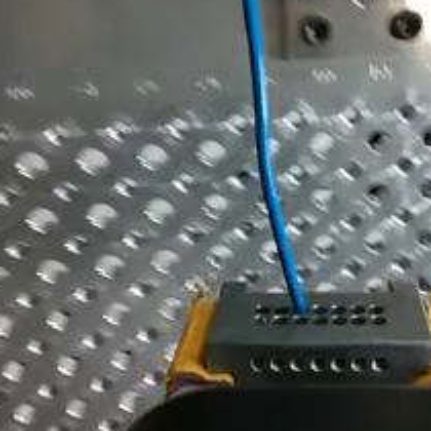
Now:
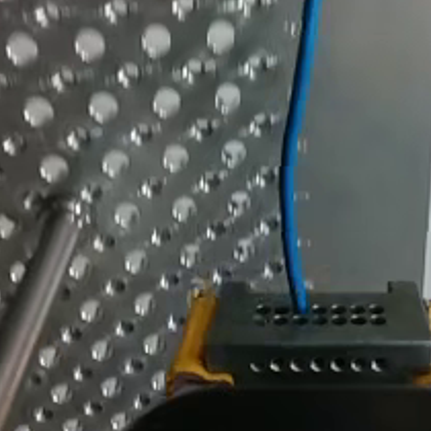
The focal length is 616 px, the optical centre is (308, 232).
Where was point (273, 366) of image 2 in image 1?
moved
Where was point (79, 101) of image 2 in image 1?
hidden
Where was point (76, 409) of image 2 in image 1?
out of view
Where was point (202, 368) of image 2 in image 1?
on the gripper
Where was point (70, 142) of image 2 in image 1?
out of view
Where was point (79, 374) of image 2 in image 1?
out of view
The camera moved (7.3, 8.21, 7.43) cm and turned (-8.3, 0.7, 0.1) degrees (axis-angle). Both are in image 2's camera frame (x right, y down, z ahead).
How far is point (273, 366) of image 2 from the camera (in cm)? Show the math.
Match in image 1: it moved, so can't triangulate
Estimated depth ~ 11.1 cm
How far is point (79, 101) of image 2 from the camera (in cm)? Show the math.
Match in image 1: hidden, so can't triangulate
Estimated depth ~ 19.8 cm
